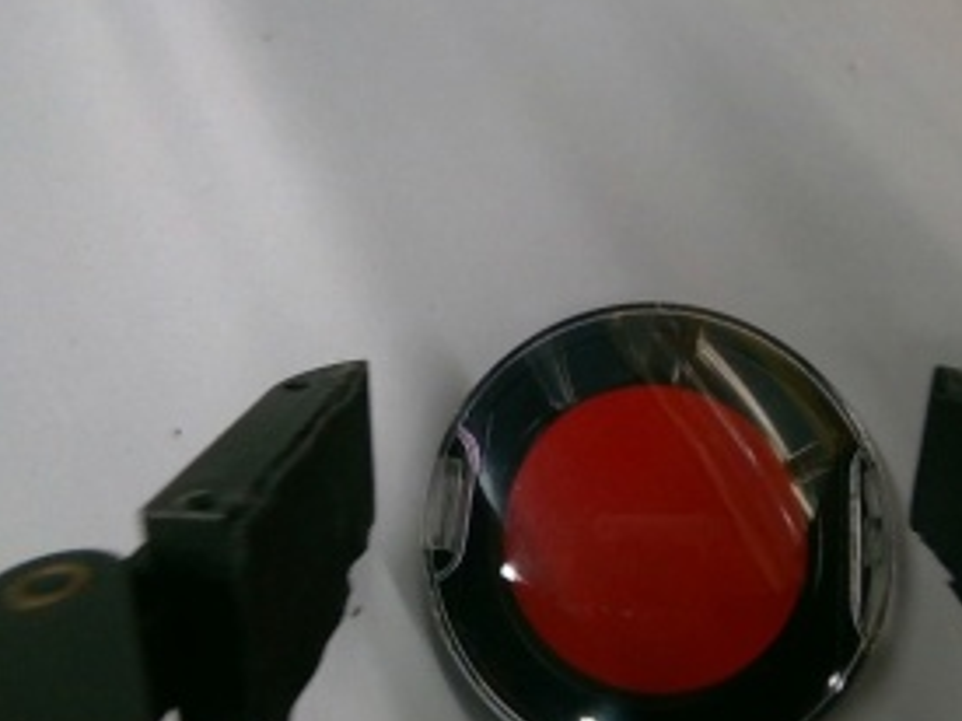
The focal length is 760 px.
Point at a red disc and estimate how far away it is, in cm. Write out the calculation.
Location: (655, 530)
Endpoints: (519, 471), (791, 607)
Span in the image = sqrt((791 - 519)**2 + (607 - 471)**2) = 304 px
Physical span ~ 4.0 cm
Depth = focal length * physical span / span in the image = 760 * 4.0 / 304 = 10.0 cm
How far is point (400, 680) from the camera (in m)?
0.106
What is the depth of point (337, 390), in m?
0.083
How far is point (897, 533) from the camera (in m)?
0.108
